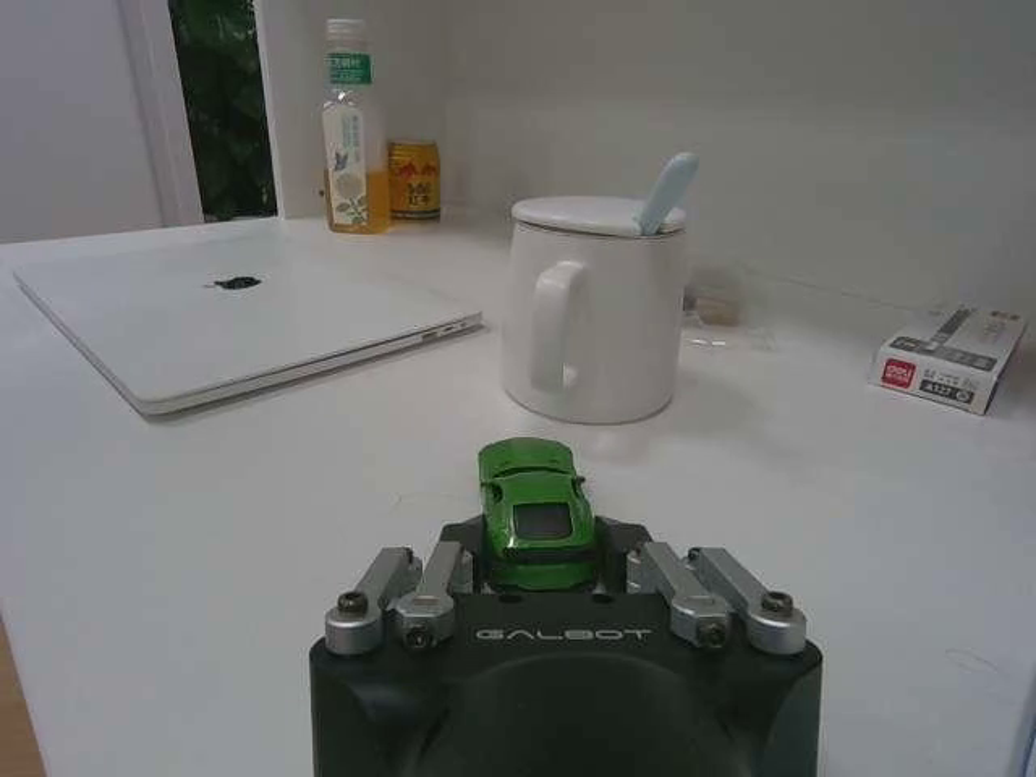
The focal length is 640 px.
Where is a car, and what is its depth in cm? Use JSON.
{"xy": [533, 488], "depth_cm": 21.3}
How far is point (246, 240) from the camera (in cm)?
58.5
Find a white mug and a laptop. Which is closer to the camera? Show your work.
White mug: pixel (591, 309), depth ≈ 28.0 cm
Laptop: pixel (245, 316), depth ≈ 39.8 cm
Compare the depths: 28.0 < 39.8
Closer to the camera: white mug
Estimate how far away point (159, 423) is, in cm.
29.2
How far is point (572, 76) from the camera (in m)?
0.68
